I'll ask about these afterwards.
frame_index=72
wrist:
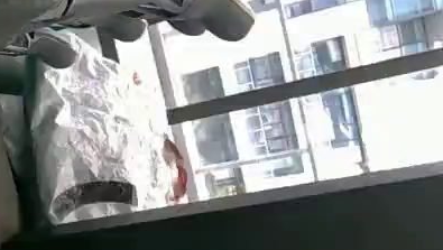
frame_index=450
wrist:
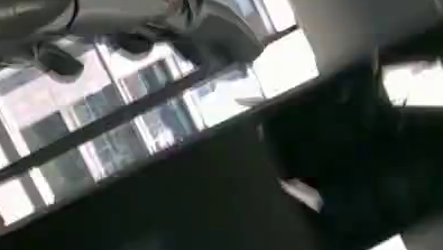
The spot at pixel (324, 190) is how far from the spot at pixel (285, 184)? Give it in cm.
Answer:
2.5
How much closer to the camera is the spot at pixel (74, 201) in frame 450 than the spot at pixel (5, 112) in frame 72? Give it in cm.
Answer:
10.6
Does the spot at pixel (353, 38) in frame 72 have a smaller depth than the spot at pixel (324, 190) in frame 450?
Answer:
No
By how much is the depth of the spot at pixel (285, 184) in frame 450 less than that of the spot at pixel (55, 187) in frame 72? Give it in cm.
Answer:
6.7
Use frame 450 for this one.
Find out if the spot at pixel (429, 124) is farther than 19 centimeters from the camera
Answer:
Yes
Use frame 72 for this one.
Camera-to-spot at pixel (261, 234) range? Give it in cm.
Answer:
30.5
